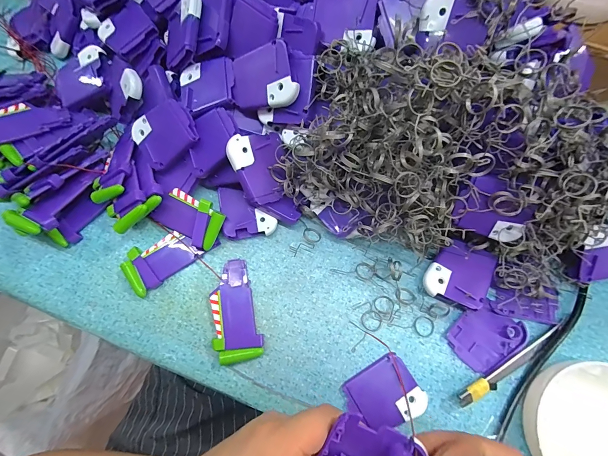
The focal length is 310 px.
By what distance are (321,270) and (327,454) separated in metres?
0.151

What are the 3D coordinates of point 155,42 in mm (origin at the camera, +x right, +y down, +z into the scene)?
(-145, -181, 299)

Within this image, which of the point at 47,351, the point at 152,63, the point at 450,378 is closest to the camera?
the point at 450,378

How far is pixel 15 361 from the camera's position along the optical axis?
0.618m

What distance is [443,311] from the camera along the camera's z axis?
0.926 feet

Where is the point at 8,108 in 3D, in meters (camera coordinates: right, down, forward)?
(-0.289, -0.117, 0.299)

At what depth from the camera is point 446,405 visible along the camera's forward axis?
0.264 metres

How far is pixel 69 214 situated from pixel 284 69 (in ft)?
0.820

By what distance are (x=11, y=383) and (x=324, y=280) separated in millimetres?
724

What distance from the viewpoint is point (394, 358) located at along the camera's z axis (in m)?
0.271

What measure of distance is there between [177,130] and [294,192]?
12.0 cm

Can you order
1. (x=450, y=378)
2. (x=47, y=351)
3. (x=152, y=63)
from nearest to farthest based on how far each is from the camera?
(x=450, y=378) < (x=152, y=63) < (x=47, y=351)

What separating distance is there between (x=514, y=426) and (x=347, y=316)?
16.1 cm

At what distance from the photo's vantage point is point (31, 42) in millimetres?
343

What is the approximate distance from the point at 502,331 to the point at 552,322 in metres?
0.045

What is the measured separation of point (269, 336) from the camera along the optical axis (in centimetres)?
28.2

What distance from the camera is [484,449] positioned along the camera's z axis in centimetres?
16.7

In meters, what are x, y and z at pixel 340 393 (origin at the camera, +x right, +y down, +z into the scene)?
(0.032, 0.145, 0.268)

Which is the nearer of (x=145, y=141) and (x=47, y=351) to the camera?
(x=145, y=141)

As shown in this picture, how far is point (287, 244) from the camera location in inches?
12.00

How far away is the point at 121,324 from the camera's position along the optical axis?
0.931ft

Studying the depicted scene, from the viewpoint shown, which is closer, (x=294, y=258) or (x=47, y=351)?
(x=294, y=258)
